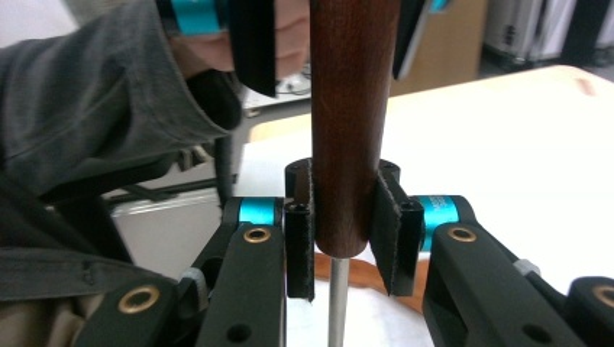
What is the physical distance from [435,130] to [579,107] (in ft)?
0.634

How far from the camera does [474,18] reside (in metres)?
1.696

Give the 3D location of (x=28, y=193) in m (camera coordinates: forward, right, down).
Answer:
(0.307, -0.274, 0.020)

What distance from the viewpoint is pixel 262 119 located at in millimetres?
2051

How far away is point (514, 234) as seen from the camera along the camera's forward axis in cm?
28.4

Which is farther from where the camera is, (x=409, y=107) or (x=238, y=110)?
(x=409, y=107)

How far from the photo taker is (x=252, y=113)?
2152 millimetres

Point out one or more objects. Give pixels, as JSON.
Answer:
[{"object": "thin metal shaft", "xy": [336, 304]}]

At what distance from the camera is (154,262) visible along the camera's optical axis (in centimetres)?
126.5

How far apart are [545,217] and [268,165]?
0.326m

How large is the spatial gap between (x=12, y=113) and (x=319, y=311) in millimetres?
309

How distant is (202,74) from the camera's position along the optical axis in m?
0.229

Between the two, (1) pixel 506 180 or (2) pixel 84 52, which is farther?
(1) pixel 506 180

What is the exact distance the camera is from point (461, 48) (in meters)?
1.787

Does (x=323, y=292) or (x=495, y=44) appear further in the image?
(x=495, y=44)

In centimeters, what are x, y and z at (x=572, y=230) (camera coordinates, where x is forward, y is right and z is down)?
(27.6, 23.5, 5.1)

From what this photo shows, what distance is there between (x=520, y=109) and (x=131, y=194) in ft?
5.519

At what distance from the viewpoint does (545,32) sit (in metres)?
1.691
